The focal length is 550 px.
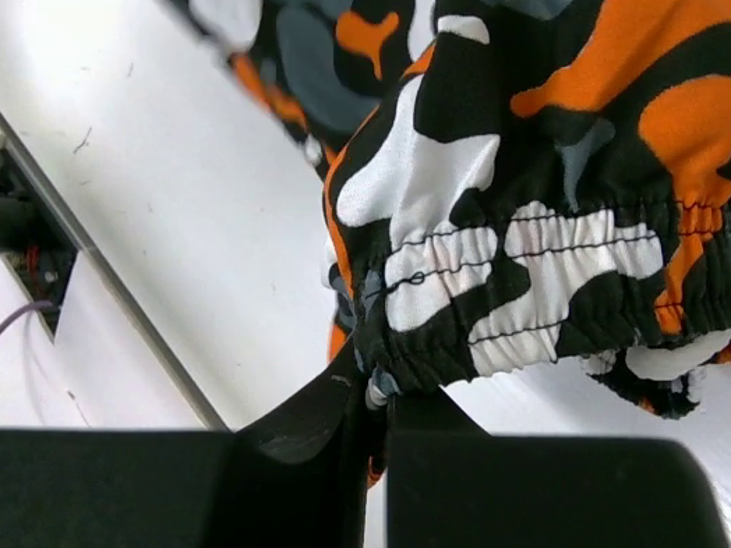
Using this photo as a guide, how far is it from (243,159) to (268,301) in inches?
3.99

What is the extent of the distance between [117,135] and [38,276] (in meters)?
0.198

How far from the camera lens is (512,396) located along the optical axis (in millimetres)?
297

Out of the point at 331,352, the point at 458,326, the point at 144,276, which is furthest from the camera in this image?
the point at 144,276

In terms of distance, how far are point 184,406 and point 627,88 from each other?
16.98 inches

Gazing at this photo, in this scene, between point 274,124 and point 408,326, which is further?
point 274,124

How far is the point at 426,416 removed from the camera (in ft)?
0.286

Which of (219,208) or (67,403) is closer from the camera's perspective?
(219,208)

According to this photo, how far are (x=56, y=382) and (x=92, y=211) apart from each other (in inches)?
7.66

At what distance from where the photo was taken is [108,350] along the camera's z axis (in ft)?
1.701

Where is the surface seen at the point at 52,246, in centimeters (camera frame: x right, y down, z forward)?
(-30.3, -2.6, 55.3)

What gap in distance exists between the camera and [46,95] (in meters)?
0.528

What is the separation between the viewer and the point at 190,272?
0.440 metres

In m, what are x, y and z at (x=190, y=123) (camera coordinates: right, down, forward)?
(-0.131, -0.112, 0.419)

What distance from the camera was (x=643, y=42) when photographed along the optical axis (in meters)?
0.110

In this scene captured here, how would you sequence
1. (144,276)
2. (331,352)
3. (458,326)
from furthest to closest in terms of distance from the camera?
(144,276)
(331,352)
(458,326)

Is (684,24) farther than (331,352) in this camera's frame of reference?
No

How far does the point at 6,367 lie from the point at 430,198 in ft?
2.247

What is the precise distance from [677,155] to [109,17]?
1.576 feet

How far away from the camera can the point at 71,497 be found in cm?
3.4

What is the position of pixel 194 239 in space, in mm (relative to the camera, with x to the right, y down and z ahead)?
(-133, -26, 433)

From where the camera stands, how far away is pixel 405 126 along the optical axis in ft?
0.360

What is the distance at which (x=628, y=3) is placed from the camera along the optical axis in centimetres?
11.1
